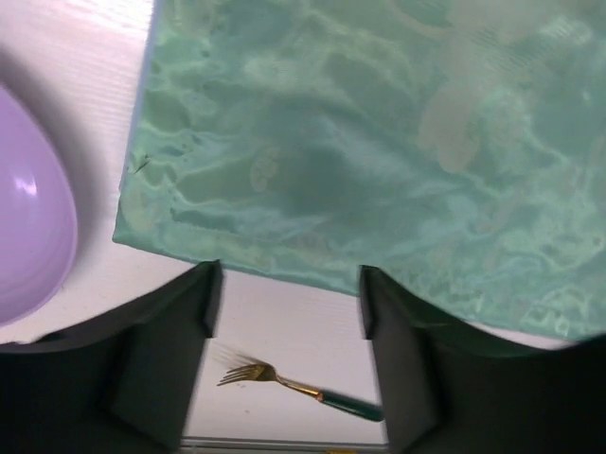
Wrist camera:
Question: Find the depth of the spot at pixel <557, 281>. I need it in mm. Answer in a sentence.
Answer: The z-distance from the camera to the spot at pixel <557, 281> is 329 millimetres.

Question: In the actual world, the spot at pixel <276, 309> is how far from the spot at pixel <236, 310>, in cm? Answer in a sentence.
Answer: A straight line from the spot at pixel <276, 309> to the spot at pixel <236, 310> would be 3.2 centimetres long.

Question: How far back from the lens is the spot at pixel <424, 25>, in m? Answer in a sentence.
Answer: Measured from the camera, the spot at pixel <424, 25> is 0.210 metres away.

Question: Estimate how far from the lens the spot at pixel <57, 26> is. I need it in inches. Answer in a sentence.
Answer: From the lens, the spot at pixel <57, 26> is about 7.4 inches away.

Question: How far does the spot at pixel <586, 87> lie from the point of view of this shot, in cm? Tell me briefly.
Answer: The depth of the spot at pixel <586, 87> is 24.2 centimetres.

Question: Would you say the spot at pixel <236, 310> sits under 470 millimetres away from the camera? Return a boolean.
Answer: True

